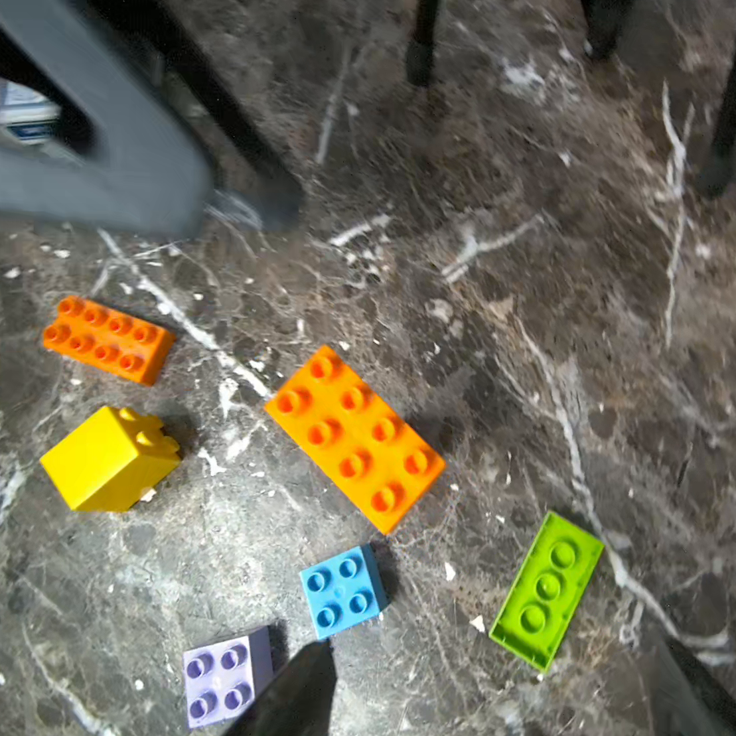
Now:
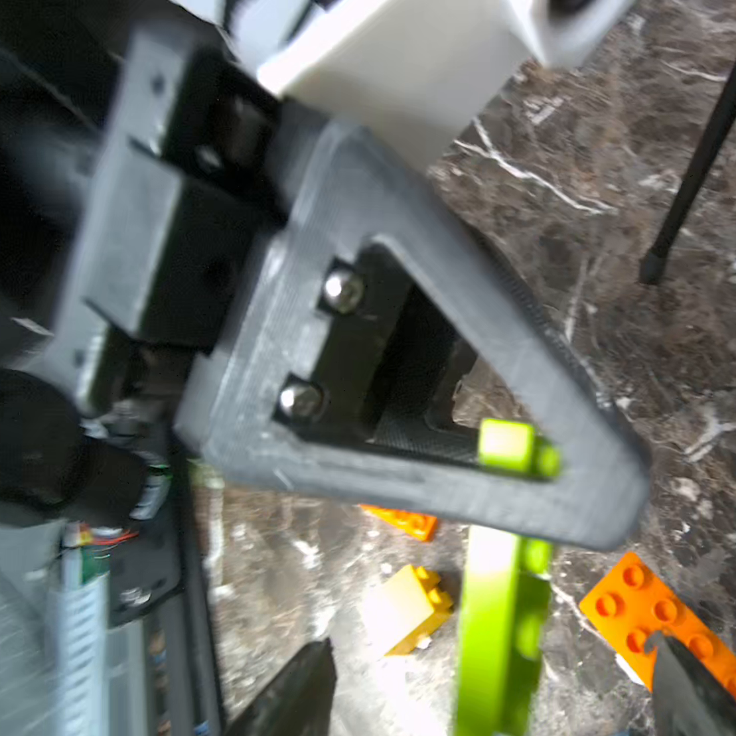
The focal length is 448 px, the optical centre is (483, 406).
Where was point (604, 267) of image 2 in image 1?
[369, 59]
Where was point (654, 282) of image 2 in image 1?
[424, 83]
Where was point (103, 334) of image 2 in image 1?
out of view
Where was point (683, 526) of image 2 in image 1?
[435, 348]
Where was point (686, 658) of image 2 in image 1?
on the gripper
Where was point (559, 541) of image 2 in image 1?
moved
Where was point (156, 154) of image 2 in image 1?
moved
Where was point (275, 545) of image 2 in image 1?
out of view
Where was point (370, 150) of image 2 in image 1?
moved
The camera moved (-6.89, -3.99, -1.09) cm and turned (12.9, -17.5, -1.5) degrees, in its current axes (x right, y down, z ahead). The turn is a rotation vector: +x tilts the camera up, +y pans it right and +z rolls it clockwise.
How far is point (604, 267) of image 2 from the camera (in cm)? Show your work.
Same point in image 1: (369, 59)
Lens distortion: small, but non-square pixels can throw off triangulation
Depth by eye ≈ 36.0 cm
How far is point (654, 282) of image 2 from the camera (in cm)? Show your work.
Same point in image 1: (424, 83)
Lens distortion: small, but non-square pixels can throw off triangulation
Depth by eye ≈ 33.8 cm
